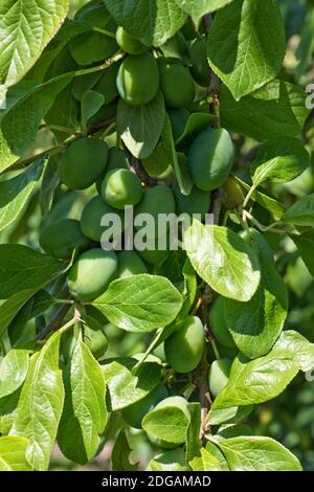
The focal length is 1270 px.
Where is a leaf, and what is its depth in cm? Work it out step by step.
Location: (41, 404)
Opposite edges: (34, 467), (54, 333)
Span in pixels = sqrt((54 - 34)^2 + (467 - 333)^2) = 135 px
True span ≈ 8.1 cm
Depth = focal length * true span / span in pixels = 1270 * 8.1 / 135 = 76.2 cm
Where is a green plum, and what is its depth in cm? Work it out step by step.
Location: (185, 345)
Opposite edges: (177, 372), (195, 316)
Span in pixels = sqrt((195 - 177)^2 + (372 - 316)^2) = 59 px
True span ≈ 3.7 cm
Depth = focal length * true span / span in pixels = 1270 * 3.7 / 59 = 79.6 cm
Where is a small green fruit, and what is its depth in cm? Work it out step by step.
Location: (210, 158)
Opposite edges: (204, 191), (218, 129)
Span in pixels = sqrt((218 - 204)^2 + (191 - 129)^2) = 64 px
True span ≈ 4.0 cm
Depth = focal length * true span / span in pixels = 1270 * 4.0 / 64 = 79.4 cm
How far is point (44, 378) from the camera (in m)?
0.775
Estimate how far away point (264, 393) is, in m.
0.781
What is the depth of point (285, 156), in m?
0.845
